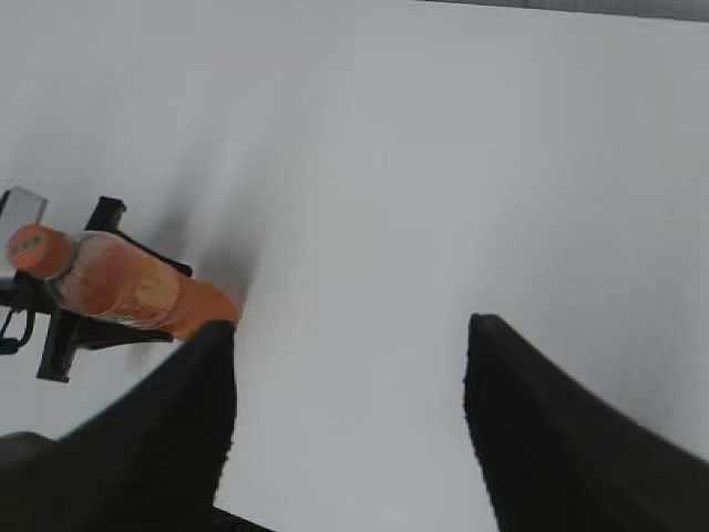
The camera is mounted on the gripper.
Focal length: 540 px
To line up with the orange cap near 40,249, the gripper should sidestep left.
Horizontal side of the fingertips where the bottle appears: left
